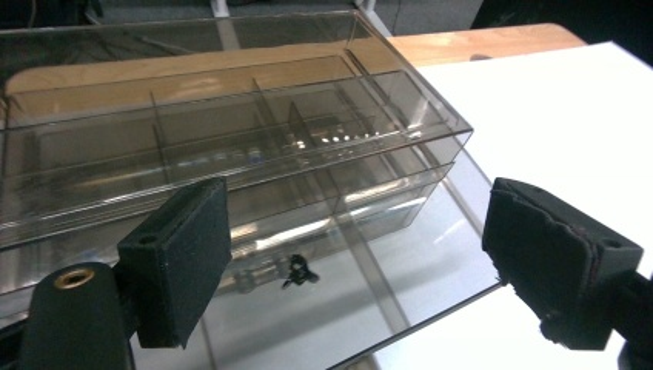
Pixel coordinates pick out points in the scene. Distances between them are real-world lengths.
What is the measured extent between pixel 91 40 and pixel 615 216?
0.436m

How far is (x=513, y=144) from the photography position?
0.345 metres

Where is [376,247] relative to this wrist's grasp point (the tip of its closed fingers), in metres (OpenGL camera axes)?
(0.027, -0.039, -0.132)

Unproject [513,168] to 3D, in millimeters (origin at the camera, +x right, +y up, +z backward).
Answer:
(184, 15, -322)

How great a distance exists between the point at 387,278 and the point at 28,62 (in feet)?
0.837

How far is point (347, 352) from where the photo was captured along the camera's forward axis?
7.71 inches

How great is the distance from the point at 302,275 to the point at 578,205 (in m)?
0.270

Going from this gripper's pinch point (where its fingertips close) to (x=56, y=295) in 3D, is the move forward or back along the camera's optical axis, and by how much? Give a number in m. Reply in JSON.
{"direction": "back", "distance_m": 0.056}

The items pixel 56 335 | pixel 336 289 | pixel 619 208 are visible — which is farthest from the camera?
pixel 619 208

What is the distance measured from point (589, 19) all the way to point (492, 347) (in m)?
1.057

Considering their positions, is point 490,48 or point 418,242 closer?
point 418,242

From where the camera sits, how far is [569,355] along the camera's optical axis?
218mm

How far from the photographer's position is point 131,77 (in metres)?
0.214

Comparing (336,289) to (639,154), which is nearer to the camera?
(336,289)

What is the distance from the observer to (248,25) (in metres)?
0.223

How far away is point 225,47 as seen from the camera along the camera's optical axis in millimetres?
226

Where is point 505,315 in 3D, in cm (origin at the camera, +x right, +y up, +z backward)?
(12.5, -9.0, -22.9)

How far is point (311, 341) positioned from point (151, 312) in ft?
0.485

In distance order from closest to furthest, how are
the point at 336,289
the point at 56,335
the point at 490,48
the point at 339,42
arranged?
the point at 56,335 → the point at 336,289 → the point at 339,42 → the point at 490,48

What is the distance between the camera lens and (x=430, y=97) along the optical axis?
0.195 m

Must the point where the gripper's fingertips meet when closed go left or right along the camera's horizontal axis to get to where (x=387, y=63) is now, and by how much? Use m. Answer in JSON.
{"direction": "right", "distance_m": 0.031}

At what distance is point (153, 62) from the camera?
0.214m

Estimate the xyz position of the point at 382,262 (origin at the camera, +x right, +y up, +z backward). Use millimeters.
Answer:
(41, -56, -237)

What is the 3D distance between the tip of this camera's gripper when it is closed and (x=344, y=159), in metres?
0.047

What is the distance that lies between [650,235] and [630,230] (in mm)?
18

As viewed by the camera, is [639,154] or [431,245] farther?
[639,154]

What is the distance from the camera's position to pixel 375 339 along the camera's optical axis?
0.203 metres
